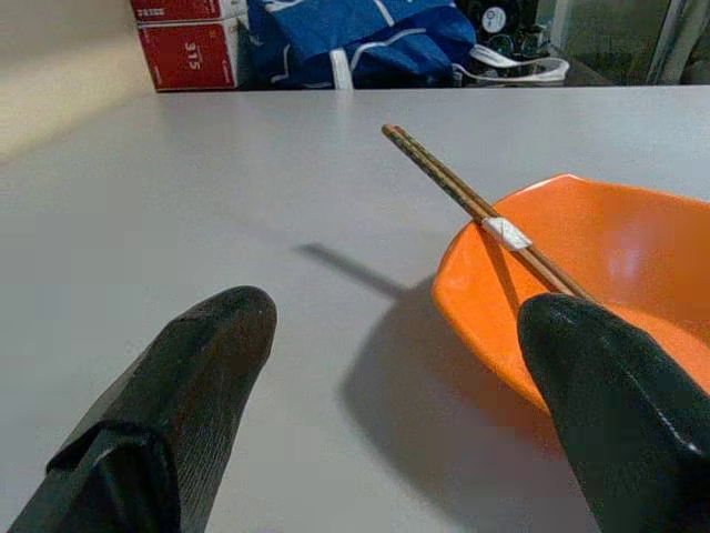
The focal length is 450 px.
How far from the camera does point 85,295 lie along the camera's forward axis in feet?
0.97

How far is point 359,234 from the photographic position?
345mm

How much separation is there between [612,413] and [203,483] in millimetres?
64

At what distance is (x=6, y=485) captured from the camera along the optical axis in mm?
191

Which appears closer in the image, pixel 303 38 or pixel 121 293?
pixel 121 293

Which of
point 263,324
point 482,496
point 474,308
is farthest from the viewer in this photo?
point 474,308

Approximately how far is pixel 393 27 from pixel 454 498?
2.350 feet

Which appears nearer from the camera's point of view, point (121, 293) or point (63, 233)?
point (121, 293)

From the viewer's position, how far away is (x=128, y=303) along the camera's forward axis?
286mm

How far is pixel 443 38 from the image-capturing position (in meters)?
0.75

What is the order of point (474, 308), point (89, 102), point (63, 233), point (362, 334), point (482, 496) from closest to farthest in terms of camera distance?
point (482, 496) → point (474, 308) → point (362, 334) → point (63, 233) → point (89, 102)

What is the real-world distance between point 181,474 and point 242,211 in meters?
0.34

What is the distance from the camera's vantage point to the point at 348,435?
7.93 inches

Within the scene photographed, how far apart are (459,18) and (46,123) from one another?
643 millimetres

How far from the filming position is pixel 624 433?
0.218ft

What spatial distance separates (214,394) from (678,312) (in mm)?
260

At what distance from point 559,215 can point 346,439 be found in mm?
179

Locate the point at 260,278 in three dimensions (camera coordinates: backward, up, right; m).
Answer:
(-0.304, -0.008, -0.068)

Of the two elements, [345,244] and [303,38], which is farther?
[303,38]

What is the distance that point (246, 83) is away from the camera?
0.82m

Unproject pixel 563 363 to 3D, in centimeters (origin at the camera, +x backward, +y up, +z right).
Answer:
(-8.3, -1.8, 3.7)

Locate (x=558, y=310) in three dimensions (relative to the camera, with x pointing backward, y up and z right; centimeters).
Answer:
(-8.5, -0.8, 3.7)

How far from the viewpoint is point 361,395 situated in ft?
0.72
